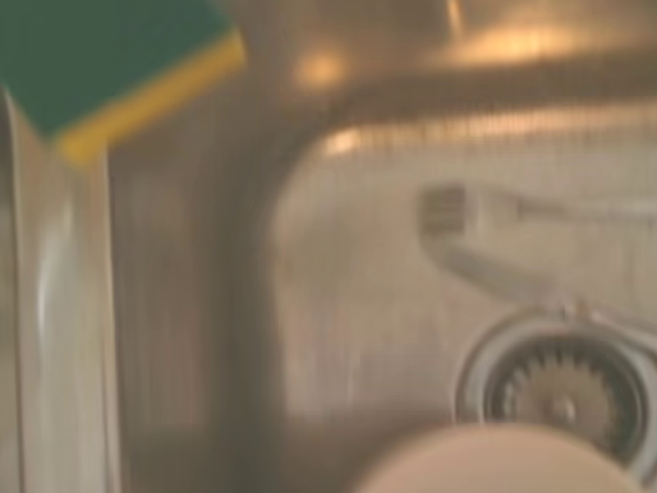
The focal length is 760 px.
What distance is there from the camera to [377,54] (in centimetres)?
40.0

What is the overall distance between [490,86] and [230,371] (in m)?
0.21

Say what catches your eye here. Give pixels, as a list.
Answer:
- green-and-yellow sponge (93, 36)

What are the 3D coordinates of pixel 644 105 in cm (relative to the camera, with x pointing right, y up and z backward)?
(17.5, 7.8, -41.7)

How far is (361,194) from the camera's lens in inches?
16.76

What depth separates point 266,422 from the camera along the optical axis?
41.3cm

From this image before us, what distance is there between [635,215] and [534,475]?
17.6 cm

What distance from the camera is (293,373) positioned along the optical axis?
420 millimetres

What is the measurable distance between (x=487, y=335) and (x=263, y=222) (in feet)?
0.45

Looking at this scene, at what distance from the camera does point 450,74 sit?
0.41 m

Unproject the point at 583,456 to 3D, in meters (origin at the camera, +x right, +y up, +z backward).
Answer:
(0.105, -0.086, -0.312)

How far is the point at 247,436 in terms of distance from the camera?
40.4cm

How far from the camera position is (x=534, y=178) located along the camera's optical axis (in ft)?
1.38

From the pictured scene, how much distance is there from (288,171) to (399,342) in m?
0.11

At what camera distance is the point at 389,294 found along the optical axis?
0.42 meters
